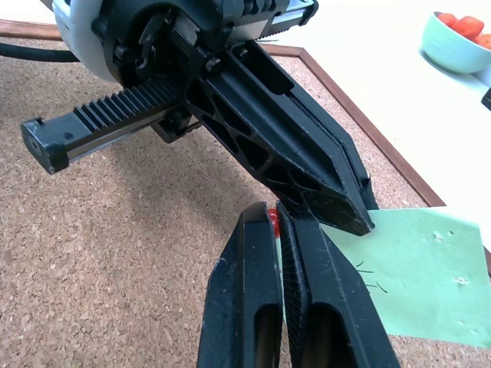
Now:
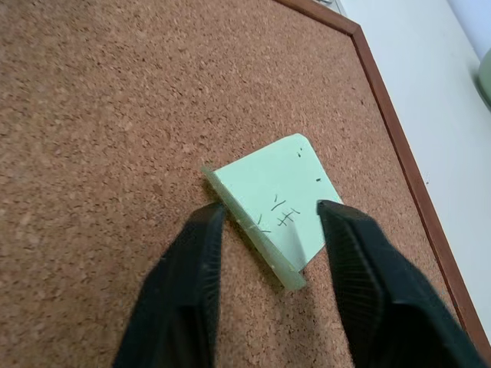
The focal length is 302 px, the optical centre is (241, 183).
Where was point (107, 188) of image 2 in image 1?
[172, 177]
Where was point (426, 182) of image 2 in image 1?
[393, 137]
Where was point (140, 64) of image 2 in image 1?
hidden
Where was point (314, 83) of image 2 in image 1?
hidden
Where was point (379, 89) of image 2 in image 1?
[330, 84]
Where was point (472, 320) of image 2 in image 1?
hidden
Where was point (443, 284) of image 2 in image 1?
[419, 197]
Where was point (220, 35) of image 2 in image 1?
hidden
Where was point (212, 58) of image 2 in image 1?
hidden
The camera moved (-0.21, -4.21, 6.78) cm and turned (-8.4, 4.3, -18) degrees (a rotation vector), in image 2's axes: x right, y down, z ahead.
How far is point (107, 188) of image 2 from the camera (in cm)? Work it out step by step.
Same point in image 1: (172, 177)
Lens distortion: small
With the camera's turn undone = (172, 177) rotated by (8.4, -4.3, 18) degrees = (159, 107)
Parallax in y = 107 - 188 = -81 px
Pixels from centre = 107 - 183 = -76 px
Depth = (focal length * move down - pixels from centre * move ahead) / parallax = (302 * (-4.21) - (-76) * 6.78) / (-81) = (-1271.42 - (-515.28)) / (-81) = -756.14 / (-81) = 9.3 cm
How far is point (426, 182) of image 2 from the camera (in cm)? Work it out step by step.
Same point in image 1: (393, 137)
Lens distortion: small
With the camera's turn undone = (393, 137) rotated by (8.4, -4.3, 18) degrees = (382, 139)
Parallax in x = 382 - 426 = -44 px
Pixels from centre = 382 - 241 = 141 px
Depth = (focal length * move right - pixels from centre * move ahead) / parallax = (302 * (-0.21) - 141 * 6.78) / (-44) = (-63.42 - 955.98) / (-44) = -1019.4 / (-44) = 23.2 cm
